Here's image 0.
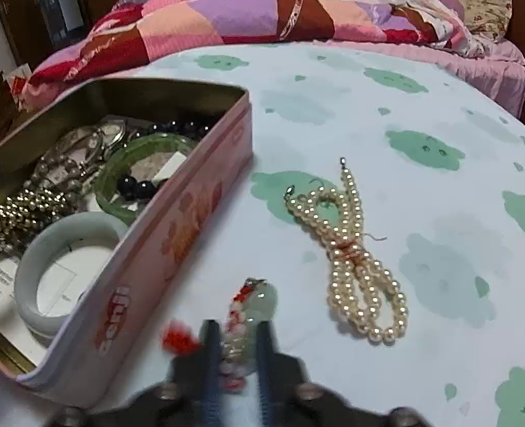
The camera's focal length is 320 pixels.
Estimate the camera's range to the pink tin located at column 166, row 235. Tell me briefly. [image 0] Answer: 0.131 m or so.
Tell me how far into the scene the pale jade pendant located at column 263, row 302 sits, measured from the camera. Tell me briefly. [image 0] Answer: I'd estimate 0.138 m.
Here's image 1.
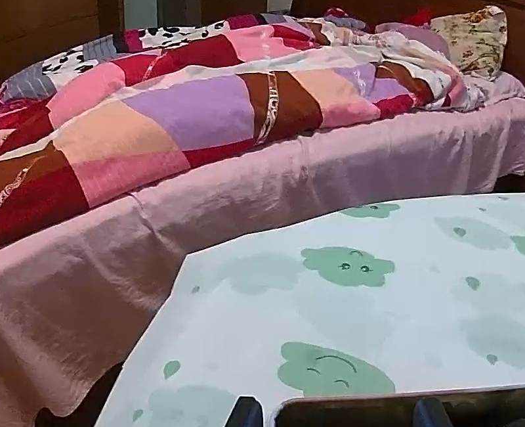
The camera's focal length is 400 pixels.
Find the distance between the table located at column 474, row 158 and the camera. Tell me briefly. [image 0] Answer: Approximately 0.212 m.
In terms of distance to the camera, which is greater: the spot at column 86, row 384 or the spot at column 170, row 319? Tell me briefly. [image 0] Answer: The spot at column 170, row 319, it's more distant.
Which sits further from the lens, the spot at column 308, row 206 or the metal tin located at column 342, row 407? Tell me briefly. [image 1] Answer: The spot at column 308, row 206 is deeper.
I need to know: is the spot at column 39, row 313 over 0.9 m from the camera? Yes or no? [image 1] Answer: No.
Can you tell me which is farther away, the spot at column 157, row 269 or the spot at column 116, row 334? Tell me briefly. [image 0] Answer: I'd go with the spot at column 157, row 269.
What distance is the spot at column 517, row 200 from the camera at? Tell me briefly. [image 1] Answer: It's roughly 0.369 m from the lens.
